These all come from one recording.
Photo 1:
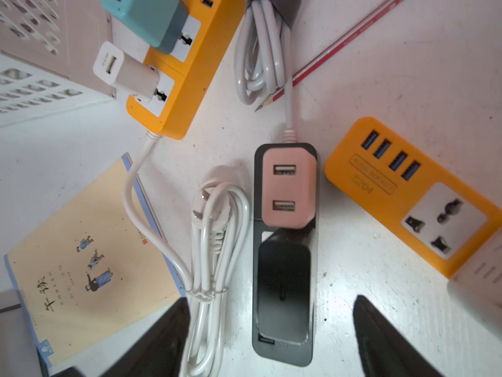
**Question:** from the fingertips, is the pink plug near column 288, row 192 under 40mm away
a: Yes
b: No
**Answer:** b

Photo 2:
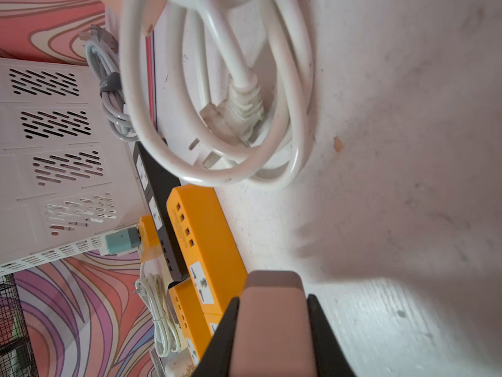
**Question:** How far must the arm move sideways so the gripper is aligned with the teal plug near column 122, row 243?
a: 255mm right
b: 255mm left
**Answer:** b

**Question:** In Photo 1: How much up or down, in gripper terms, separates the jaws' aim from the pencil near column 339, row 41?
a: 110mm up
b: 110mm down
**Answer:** a

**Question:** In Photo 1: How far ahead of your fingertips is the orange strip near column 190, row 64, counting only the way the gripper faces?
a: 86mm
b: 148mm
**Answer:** b

